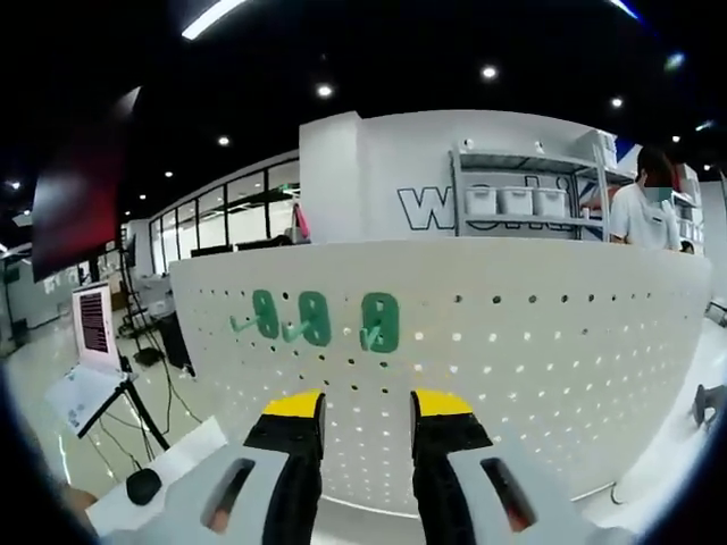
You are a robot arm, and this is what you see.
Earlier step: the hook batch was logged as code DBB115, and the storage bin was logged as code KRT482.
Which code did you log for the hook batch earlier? The hook batch was logged as code DBB115.
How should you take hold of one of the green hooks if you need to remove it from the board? Grip its backing plate gently, not the prong.
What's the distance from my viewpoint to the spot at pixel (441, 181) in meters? around 2.31 m
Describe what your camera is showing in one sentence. A two-fingered gripper with yellow tips faces a white perforated board with three green hooks on it, in a large indoor workspace.
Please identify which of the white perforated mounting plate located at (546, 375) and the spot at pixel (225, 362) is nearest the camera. the white perforated mounting plate located at (546, 375)
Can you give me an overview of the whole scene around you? In front of the gripper is a wide white pegboard with three green hooks mounted left of its middle. Behind it are metal shelves with white bins, a white wall with large lettering, and a person in a light top on the right. To the left are a screen on a stand, some cables on the floor and a row of windows under a dark ceiling with small lights.
